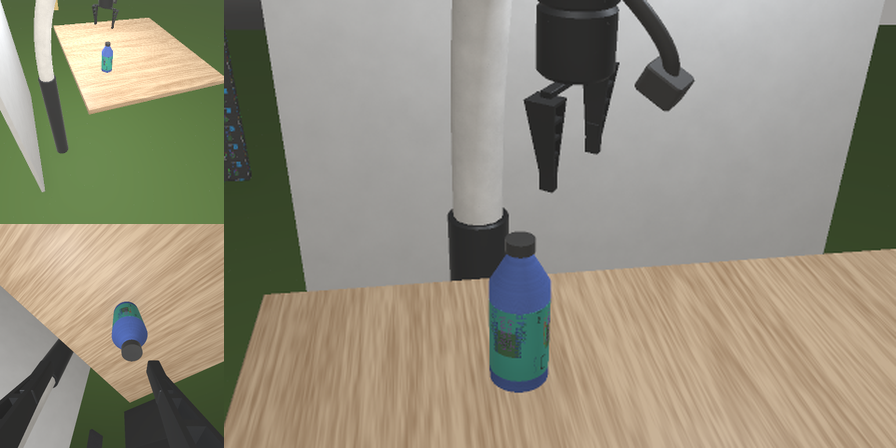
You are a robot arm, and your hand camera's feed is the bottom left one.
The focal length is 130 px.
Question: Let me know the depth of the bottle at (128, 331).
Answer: Roughly 0.209 m from the viewpoint.

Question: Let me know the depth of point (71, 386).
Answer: Roughly 0.730 m from the viewpoint.

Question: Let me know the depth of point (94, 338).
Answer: Roughly 0.375 m from the viewpoint.

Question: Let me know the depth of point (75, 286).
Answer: Roughly 0.310 m from the viewpoint.

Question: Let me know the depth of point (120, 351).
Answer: Roughly 0.392 m from the viewpoint.

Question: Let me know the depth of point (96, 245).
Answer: Roughly 0.270 m from the viewpoint.

